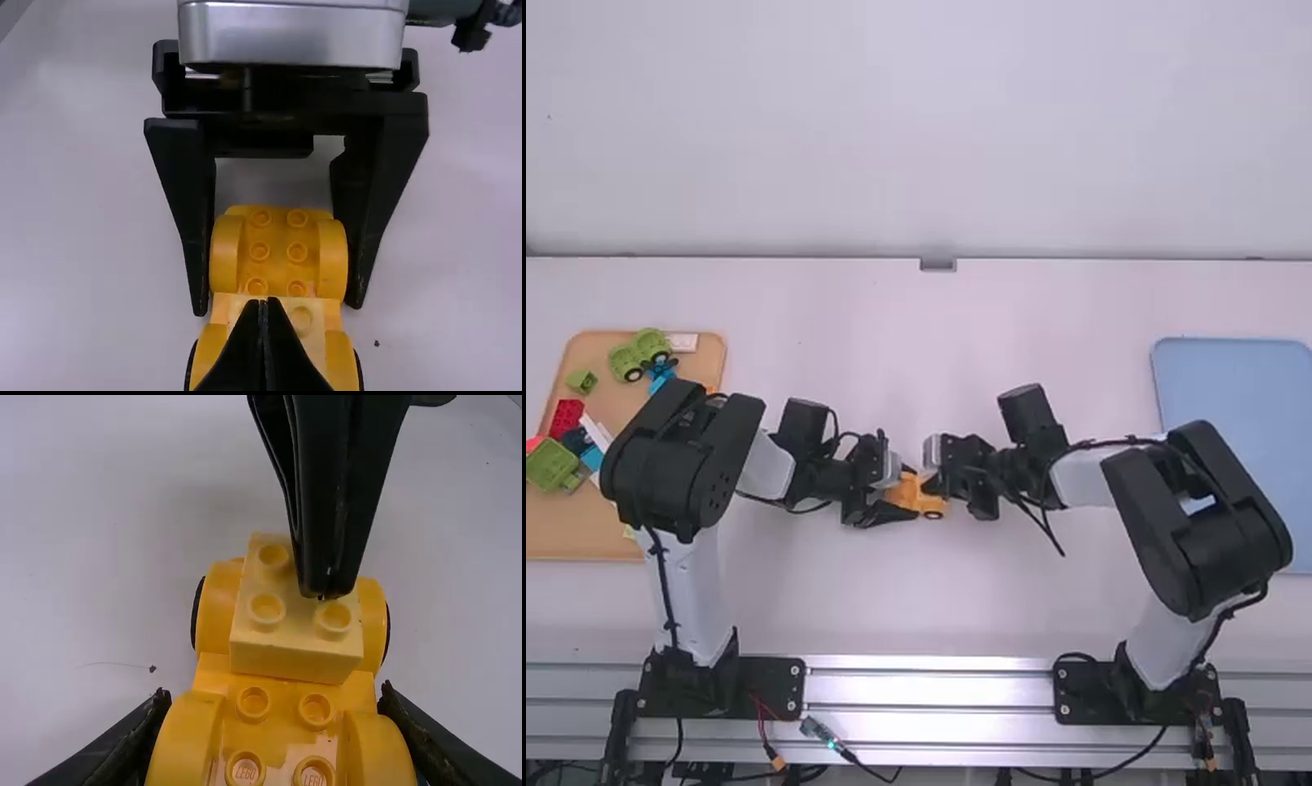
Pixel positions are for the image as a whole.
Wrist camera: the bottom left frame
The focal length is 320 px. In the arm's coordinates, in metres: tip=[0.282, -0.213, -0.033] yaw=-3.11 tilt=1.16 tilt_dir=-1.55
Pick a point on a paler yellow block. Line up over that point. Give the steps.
Paler yellow block: at (295, 660)
Spot straight below the gripper: (269, 709)
Offset right in the picture: about 0.006 m
Offset up in the picture: about 0.004 m
Picture right, in the arm's axes = (cos(yaw), sin(yaw)) = (cos(-3.11), sin(-3.11)) = (-1.000, -0.032)
Picture up, in the arm's axes = (-sin(yaw), cos(yaw)) = (0.032, -1.000)
Move = offset right * picture right + offset up * picture up = 0.006 * (-1.000, -0.032) + 0.004 * (0.032, -1.000) = (-0.006, -0.004) m
New position = tip + move = (0.282, -0.213) + (-0.006, -0.004) = (0.276, -0.217) m
Length of the move = sqrt((-0.006)^2 + (-0.004)^2) = 0.007 m
Already lined up (within 0.02 m)? 0.007 < 0.02, so yes
